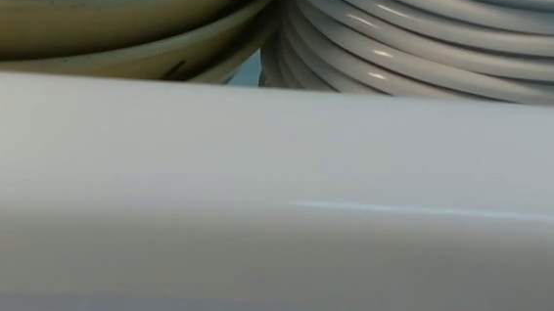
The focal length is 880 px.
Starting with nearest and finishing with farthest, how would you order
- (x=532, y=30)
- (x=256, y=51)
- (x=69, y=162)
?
(x=69, y=162) < (x=532, y=30) < (x=256, y=51)

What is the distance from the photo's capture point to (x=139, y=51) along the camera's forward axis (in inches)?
8.68

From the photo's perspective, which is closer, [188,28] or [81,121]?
[81,121]

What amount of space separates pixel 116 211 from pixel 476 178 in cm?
5.1

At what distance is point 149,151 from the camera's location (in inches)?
4.84

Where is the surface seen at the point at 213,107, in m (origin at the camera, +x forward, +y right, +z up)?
(0.131, -0.009, 0.007)

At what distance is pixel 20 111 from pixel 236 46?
0.14 metres

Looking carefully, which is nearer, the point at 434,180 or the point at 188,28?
the point at 434,180

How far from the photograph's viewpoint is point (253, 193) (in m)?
0.12

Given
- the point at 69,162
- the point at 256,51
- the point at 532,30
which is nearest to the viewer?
the point at 69,162

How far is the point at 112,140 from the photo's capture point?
0.12 meters

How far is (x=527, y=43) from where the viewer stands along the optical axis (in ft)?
0.70

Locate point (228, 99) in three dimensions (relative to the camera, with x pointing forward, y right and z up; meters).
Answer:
(0.134, -0.007, 0.009)

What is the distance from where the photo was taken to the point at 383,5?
0.741 ft

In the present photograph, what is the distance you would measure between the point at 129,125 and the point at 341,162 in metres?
0.03

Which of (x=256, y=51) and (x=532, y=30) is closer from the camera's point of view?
(x=532, y=30)

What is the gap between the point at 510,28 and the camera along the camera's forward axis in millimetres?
213

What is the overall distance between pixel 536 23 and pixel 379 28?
0.126 feet

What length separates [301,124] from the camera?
0.13m

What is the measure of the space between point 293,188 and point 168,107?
0.02 meters

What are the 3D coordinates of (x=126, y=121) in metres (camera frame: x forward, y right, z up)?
(0.127, -0.022, 0.005)

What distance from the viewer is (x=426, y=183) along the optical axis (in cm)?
12.6

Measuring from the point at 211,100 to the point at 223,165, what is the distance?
0.01 metres
